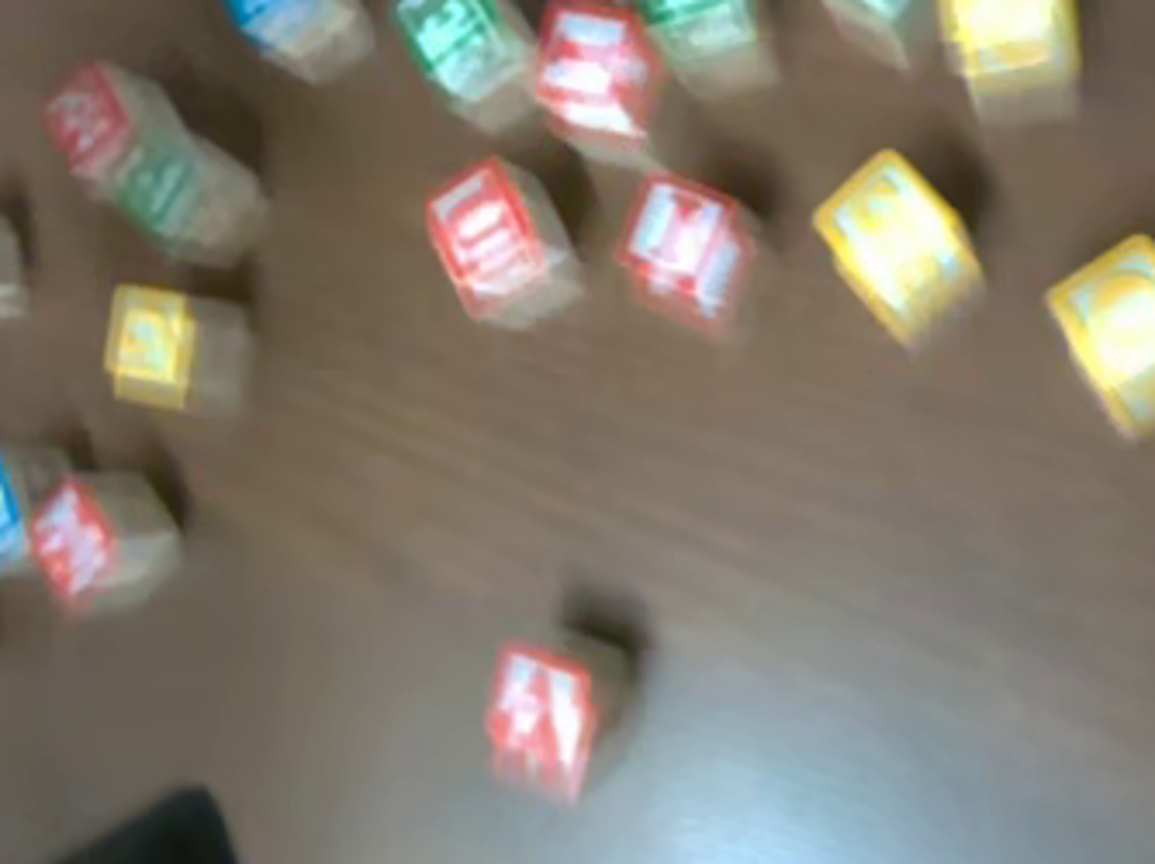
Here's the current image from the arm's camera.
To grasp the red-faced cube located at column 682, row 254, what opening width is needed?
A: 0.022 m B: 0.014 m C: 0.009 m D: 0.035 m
D
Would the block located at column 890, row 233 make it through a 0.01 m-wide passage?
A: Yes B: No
B
